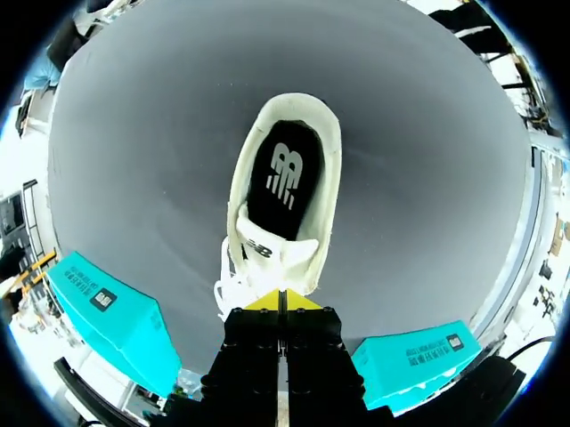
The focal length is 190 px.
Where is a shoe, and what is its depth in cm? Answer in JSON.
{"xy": [286, 181], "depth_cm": 17.4}
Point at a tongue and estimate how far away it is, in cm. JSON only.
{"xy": [272, 253], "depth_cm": 11.4}
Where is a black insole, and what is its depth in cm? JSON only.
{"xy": [288, 164], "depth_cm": 16.8}
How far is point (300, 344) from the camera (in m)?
0.063
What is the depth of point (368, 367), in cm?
23.4
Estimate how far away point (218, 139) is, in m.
0.196
